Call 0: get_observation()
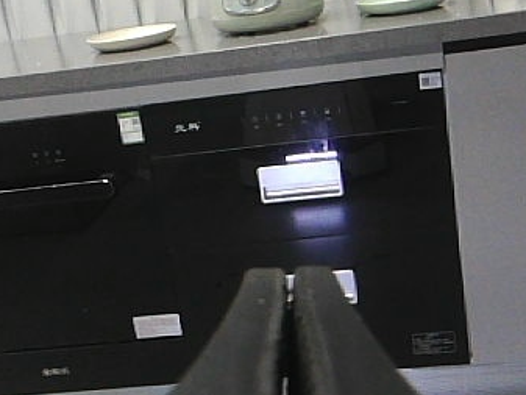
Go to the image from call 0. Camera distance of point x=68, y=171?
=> 5.2 feet
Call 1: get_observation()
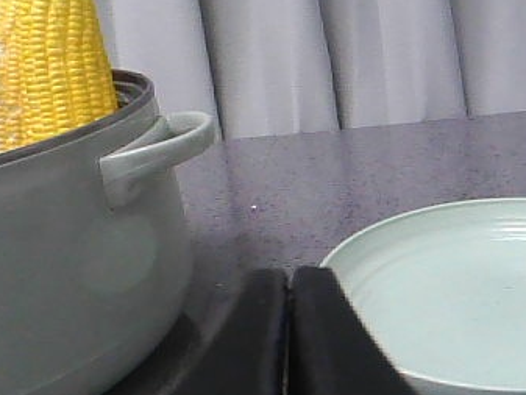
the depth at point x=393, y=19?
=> 2.5 feet
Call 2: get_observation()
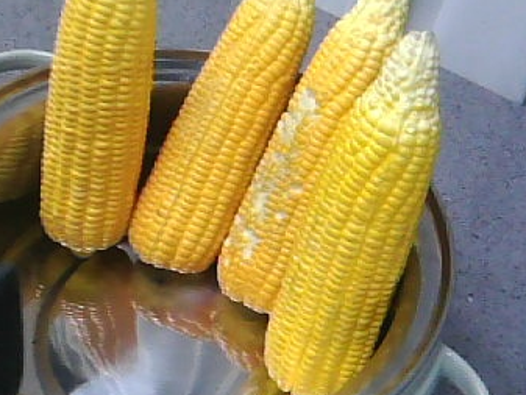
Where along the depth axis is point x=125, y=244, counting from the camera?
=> 1.4 feet
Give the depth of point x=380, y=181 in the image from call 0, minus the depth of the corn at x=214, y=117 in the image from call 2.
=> 3.7 feet
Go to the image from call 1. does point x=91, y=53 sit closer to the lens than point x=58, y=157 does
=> no
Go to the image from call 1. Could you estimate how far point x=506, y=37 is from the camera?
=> 2.5 feet
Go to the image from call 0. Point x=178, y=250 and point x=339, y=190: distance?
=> 1.2 feet
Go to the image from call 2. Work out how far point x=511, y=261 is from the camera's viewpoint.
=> 1.8 feet
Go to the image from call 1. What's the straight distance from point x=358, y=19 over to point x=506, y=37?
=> 0.5 feet
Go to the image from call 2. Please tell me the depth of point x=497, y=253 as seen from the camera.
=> 1.8 feet
